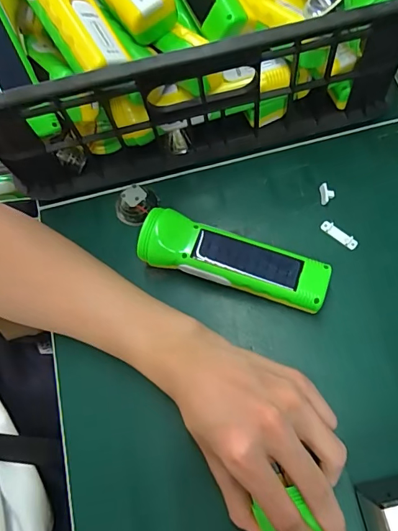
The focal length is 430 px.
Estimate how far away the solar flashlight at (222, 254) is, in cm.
37.5
